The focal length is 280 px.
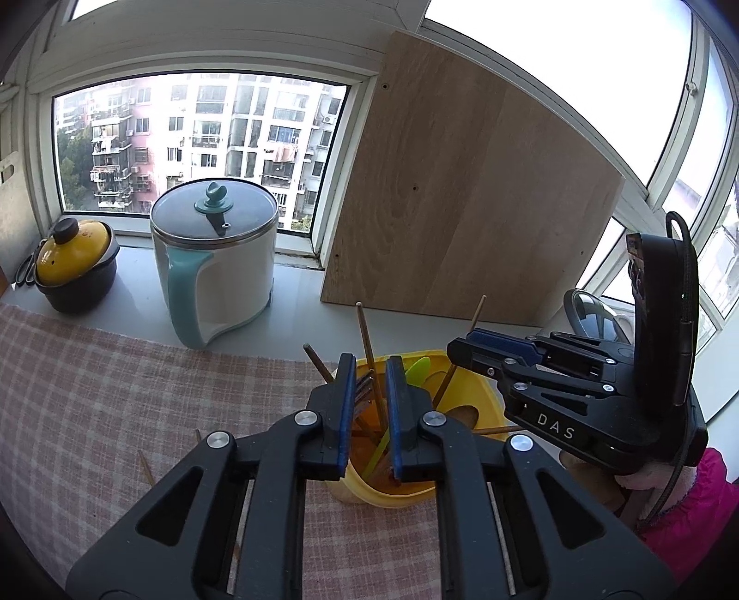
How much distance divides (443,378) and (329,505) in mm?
178

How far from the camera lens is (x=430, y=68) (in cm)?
27.2

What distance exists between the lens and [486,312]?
0.525 meters

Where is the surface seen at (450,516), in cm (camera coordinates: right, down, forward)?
(1.7, 4.8, 4.5)

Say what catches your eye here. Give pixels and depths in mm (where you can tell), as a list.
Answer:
- yellow lid (74, 249)
- pink checked cloth (93, 393)
- white pot (217, 273): 270 mm
- big wood board (462, 208): 393 mm

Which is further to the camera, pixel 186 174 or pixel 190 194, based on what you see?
pixel 186 174

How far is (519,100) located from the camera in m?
0.303

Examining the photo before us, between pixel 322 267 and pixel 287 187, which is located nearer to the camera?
pixel 287 187

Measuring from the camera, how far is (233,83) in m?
0.313

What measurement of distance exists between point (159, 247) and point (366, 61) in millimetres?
337

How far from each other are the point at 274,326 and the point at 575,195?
562 mm

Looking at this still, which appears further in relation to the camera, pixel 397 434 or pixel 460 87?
pixel 460 87

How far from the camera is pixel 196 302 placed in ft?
0.810

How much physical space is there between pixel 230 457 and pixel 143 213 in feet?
1.915

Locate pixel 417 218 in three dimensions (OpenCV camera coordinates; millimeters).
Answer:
(67, -104, 393)

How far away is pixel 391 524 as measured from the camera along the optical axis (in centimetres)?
22.7

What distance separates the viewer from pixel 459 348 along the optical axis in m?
0.180

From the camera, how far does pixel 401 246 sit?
1.360 feet
